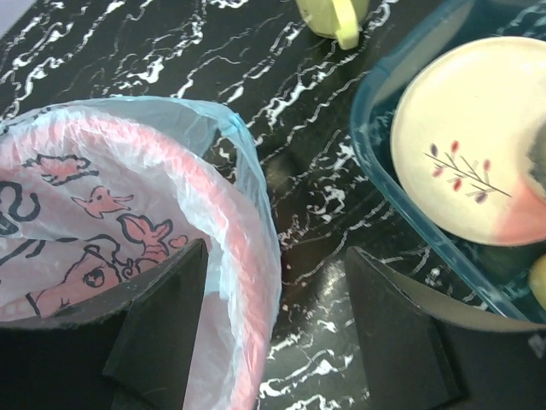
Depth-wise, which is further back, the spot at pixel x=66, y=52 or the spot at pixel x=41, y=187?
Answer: the spot at pixel x=66, y=52
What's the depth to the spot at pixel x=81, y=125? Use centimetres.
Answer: about 21.1 centimeters
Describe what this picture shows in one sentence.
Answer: Two dark gripper jaws are open over a black marbled surface, with an open, printed plastic bag on the left, a blue-green container holding a decorated plate on the right, and part of a yellowish object at the top.
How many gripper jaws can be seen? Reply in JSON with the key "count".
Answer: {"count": 2}
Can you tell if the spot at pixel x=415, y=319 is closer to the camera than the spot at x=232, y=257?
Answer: yep
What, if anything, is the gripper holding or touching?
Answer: The gripper's jaws are open and not holding anything, though the left one is up against or just over a plastic bag.
